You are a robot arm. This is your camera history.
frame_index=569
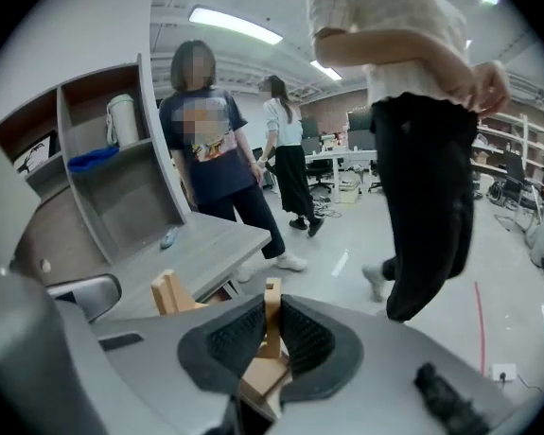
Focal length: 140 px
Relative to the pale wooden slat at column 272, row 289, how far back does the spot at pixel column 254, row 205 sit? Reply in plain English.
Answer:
Close to 74.8 cm.
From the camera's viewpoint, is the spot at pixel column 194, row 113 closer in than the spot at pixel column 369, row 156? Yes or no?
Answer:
Yes.
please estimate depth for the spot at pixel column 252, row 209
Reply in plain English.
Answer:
85.4 cm.
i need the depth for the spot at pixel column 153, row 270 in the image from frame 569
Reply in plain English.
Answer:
Around 20.9 cm.
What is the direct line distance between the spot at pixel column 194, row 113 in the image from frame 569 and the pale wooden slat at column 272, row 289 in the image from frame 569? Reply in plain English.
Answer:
Roughly 78.7 cm.
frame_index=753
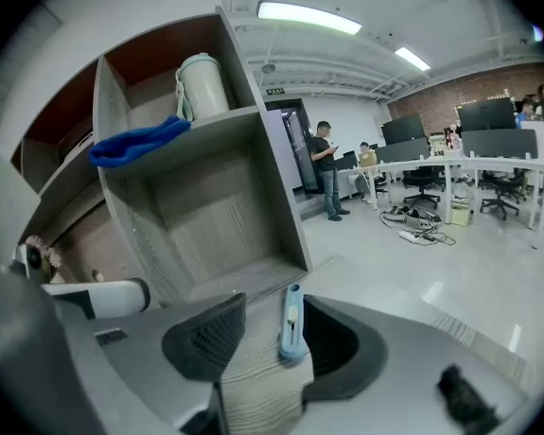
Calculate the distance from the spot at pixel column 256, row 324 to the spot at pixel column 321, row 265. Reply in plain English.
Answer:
Roughly 14.9 cm in a straight line.
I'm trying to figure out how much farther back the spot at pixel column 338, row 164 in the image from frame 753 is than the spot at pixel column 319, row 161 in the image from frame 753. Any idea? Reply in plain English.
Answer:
The spot at pixel column 338, row 164 in the image from frame 753 sits 50.6 cm further back.
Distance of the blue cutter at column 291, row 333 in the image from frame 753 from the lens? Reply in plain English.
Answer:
The depth is 12.2 cm.
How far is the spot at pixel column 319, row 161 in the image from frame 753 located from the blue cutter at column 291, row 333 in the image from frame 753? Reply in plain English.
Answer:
Estimated: 242.8 cm.
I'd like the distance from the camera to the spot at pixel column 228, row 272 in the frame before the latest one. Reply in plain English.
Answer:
Roughly 18.4 cm from the viewpoint.
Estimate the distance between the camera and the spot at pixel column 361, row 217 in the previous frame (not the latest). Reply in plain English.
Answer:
Roughly 159.4 cm from the viewpoint.
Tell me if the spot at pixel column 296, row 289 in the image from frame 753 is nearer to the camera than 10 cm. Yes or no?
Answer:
No.
